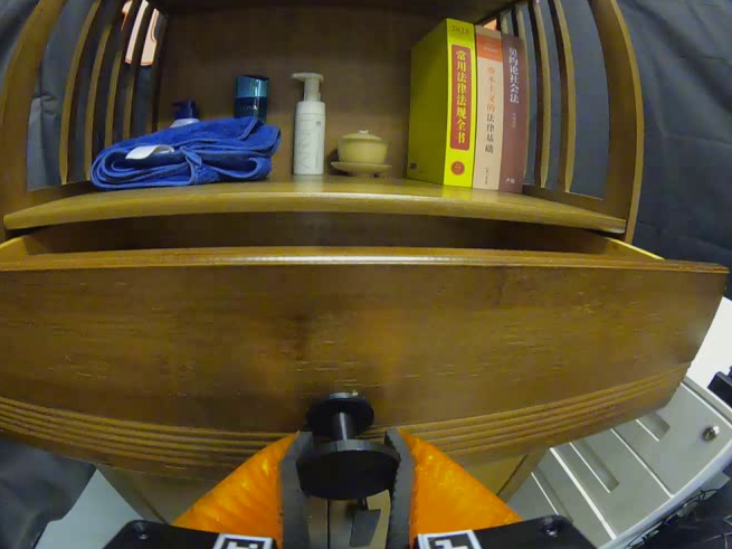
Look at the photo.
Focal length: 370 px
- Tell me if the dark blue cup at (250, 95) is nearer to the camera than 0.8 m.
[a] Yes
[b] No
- [a] Yes
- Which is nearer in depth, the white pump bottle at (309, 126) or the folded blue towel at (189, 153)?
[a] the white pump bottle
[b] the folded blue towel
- [b] the folded blue towel
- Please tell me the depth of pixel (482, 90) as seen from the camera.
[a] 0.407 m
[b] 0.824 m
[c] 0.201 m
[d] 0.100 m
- [a] 0.407 m
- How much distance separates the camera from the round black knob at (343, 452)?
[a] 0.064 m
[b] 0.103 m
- [b] 0.103 m
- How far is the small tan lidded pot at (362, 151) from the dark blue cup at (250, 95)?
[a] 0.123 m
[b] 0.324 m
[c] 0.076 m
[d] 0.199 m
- [d] 0.199 m
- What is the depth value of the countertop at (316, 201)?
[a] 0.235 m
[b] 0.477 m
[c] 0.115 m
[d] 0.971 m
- [a] 0.235 m
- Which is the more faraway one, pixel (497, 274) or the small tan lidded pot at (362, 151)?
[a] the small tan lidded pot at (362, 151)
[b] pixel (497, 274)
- [a] the small tan lidded pot at (362, 151)
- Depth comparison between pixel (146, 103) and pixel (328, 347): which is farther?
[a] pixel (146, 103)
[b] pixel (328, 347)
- [a] pixel (146, 103)
